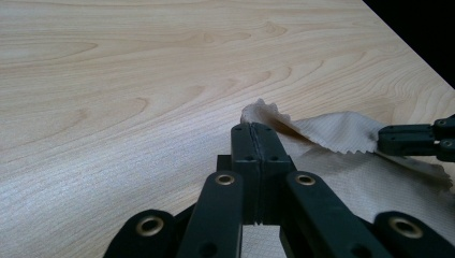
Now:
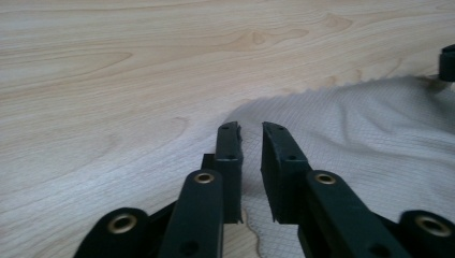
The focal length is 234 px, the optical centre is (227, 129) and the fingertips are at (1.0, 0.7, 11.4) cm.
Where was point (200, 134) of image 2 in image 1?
[158, 111]
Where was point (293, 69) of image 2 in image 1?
[236, 64]
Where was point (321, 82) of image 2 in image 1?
[259, 75]
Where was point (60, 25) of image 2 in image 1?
[27, 15]
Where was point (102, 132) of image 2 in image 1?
[73, 107]
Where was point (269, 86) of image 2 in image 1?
[216, 76]
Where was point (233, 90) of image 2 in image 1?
[186, 79]
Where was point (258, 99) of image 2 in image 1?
[206, 86]
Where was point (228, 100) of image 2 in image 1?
[181, 86]
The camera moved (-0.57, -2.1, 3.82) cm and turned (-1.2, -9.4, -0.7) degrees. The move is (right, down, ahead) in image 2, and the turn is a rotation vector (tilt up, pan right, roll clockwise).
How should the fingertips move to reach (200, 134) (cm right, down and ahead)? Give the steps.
In image 1: (158, 111)
Lens distortion: small
Without the rotation = (158, 111) rotated by (1.2, 9.4, 0.7) degrees = (198, 106)
Parallax in y = 106 - 134 = -28 px
Pixels from centre = 106 - 129 = -23 px
Depth = (focal length · move down - pixels from centre · move ahead) / parallax = (234 · (-2.1) - (-23) · 3.82) / (-28) = (-491.4 - (-87.86)) / (-28) = -403.54 / (-28) = 14.4 cm
Right of the camera = (x - centre x) · depth / focal length = (200 - 227) · 14.4 / 234 = -1.7 cm
Down from the camera = (y - centre y) · depth / focal length = (134 - 129) · 14.4 / 234 = 0.3 cm
From the fingertips = (right, down, depth) - fingertips = (-1.7, 0.3, 14.4) - (1.0, 0.7, 11.4) = (-2.7, -0.4, 3.0) cm
Would closing now pinch that exact spot? no
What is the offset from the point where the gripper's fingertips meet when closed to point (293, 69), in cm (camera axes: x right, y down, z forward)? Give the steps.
In image 1: (236, 64)
Lens distortion: small
Without the rotation = (236, 64) rotated by (1.2, 9.4, 0.7) degrees = (276, 58)
Parallax in x = 276 - 293 = -17 px
Pixels from centre = 276 - 227 = 49 px
Depth = (focal length · move right - pixels from centre · move ahead) / parallax = (234 · (-0.57) - 49 · 3.82) / (-17) = (-133.38 - 187.18) / (-17) = -320.56 / (-17) = 18.9 cm
Right of the camera = (x - centre x) · depth / focal length = (293 - 227) · 18.9 / 234 = 5.3 cm
Down from the camera = (y - centre y) · depth / focal length = (69 - 129) · 18.9 / 234 = -4.8 cm
From the fingertips = (right, down, depth) - fingertips = (5.3, -4.8, 18.9) - (1.0, 0.7, 11.4) = (4.3, -5.5, 7.5) cm
Would closing now pinch that exact spot? no
